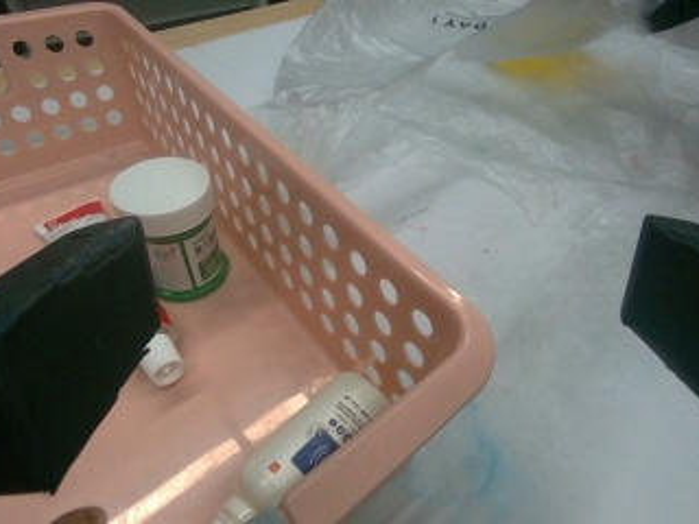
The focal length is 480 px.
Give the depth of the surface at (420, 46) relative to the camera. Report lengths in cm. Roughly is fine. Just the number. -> 42
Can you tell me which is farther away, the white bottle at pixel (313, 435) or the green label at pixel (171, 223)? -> green label
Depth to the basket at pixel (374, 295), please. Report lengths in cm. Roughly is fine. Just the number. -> 15
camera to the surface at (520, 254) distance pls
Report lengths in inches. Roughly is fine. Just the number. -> 10
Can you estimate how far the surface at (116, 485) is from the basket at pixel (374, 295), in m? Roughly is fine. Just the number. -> 0.11
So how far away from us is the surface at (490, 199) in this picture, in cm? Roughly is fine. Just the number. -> 28
